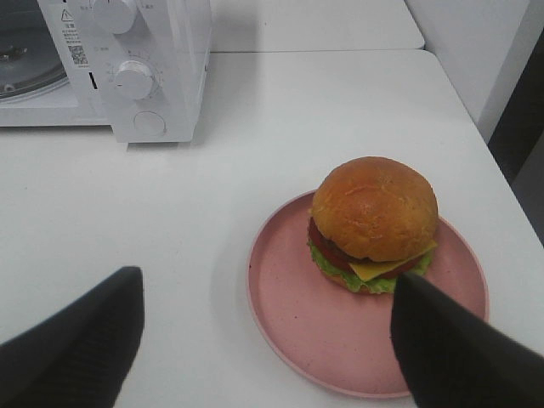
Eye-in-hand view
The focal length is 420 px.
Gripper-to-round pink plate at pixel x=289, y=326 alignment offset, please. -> 1.8 centimeters to the right, then 16.3 centimeters down.
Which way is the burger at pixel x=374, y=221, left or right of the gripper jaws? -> Right.
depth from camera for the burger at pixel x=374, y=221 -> 33.4 centimeters.
